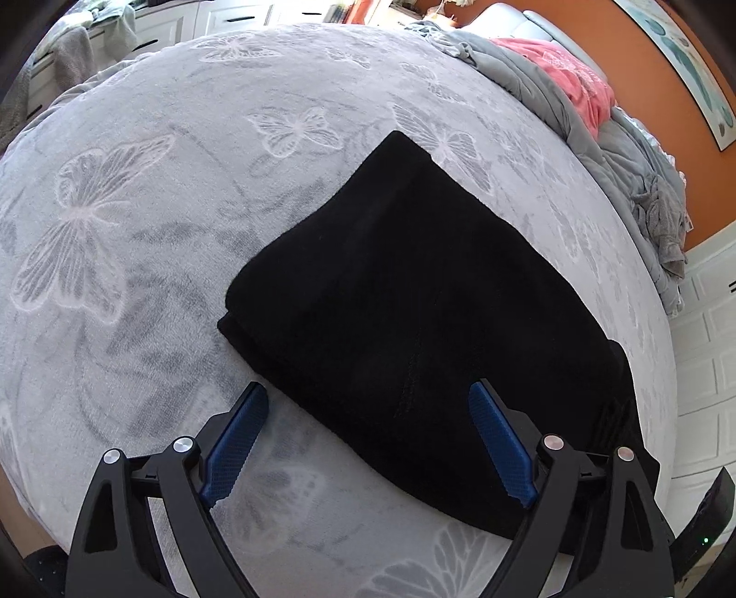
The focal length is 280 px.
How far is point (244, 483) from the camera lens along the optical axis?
3.70 inches

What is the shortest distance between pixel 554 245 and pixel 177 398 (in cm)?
36.2

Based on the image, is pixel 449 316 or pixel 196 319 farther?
pixel 449 316

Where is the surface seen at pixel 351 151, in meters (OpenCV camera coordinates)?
(-0.013, -0.114, 0.184)

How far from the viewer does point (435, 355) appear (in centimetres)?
14.1

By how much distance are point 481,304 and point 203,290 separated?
15.2 cm

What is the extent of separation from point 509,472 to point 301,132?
0.734ft

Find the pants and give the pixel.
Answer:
(414, 294)

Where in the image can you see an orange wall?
(663, 92)

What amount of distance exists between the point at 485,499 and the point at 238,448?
13.8 centimetres

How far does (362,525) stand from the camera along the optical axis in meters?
0.106

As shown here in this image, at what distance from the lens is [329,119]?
189 millimetres

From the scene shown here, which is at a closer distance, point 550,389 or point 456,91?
point 550,389

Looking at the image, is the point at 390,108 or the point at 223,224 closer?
the point at 223,224

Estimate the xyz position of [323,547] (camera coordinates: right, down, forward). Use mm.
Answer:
(-21, 107, 95)

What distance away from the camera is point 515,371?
165 millimetres

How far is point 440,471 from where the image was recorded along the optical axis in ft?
0.410

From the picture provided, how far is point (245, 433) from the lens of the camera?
0.088 m

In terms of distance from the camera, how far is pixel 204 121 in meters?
0.143
